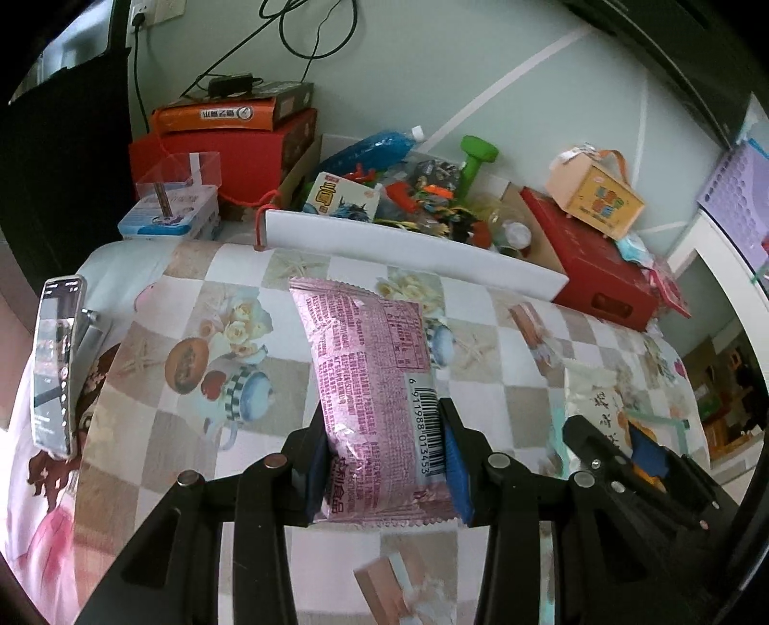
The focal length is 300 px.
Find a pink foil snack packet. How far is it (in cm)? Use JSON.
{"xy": [366, 339], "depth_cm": 10.3}
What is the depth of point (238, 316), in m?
0.247
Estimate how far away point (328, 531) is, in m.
0.171
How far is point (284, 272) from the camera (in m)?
0.279
